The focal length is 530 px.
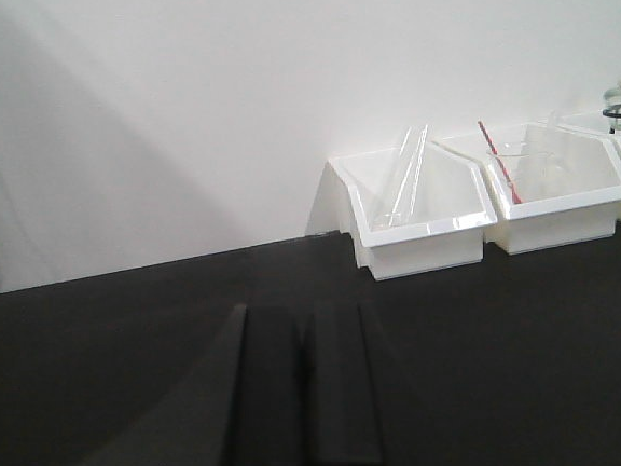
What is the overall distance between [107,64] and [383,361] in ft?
2.359

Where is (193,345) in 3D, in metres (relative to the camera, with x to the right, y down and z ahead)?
(-0.120, 0.116, 0.553)

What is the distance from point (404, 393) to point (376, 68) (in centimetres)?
71.1

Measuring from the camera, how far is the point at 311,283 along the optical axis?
0.643 metres

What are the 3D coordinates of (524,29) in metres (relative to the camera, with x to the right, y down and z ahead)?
(0.303, -0.289, 0.750)

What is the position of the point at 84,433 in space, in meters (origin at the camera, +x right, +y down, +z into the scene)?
(-0.187, 0.166, 0.451)

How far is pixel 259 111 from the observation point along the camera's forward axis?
0.745 m

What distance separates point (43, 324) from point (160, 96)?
13.00 inches

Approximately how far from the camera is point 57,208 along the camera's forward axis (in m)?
0.756

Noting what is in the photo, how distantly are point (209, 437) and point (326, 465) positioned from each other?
1.6 centimetres

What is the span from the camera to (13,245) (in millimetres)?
764

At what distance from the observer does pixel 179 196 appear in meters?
0.770

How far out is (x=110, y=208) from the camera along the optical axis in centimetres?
76.5

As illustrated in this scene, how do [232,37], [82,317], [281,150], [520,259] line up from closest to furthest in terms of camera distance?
[520,259] < [82,317] < [232,37] < [281,150]

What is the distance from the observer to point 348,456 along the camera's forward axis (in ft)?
0.237

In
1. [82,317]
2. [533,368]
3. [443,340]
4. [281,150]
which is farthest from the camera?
[281,150]

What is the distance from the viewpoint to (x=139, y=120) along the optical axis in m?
0.732

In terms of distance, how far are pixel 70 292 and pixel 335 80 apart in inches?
18.62

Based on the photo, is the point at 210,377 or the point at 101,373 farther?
the point at 101,373

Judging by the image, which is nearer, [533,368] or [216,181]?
[533,368]

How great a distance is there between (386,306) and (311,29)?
0.397 meters

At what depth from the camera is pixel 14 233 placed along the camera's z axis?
0.760m
